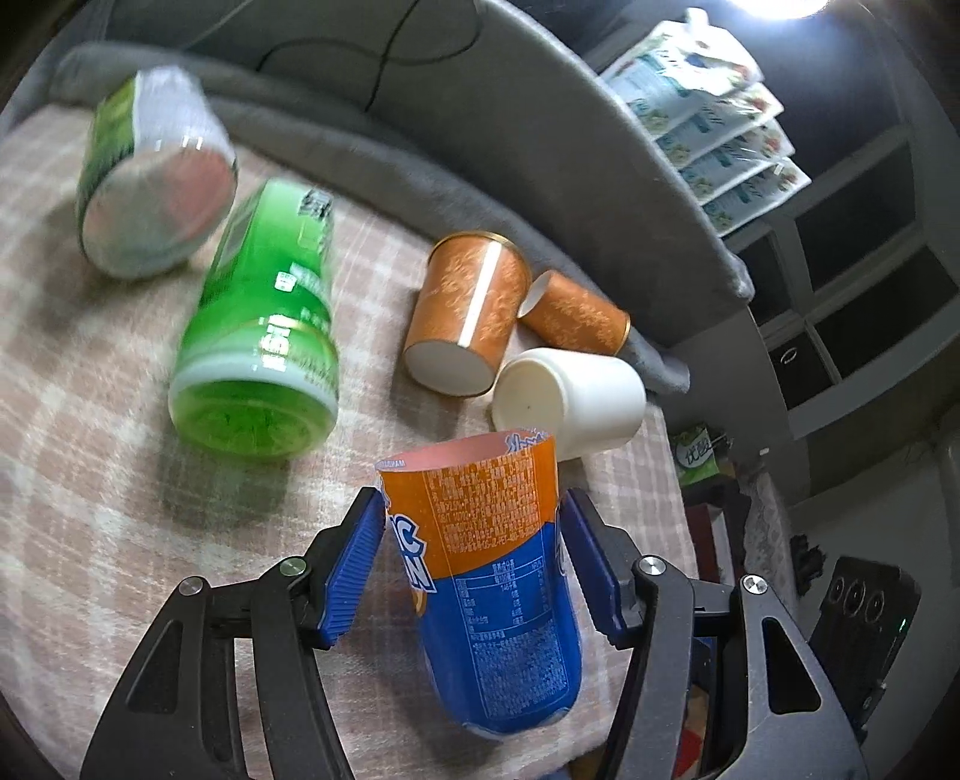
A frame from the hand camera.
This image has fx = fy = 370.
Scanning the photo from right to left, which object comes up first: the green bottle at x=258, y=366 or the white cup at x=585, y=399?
the white cup
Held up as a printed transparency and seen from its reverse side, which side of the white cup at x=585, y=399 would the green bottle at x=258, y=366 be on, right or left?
right
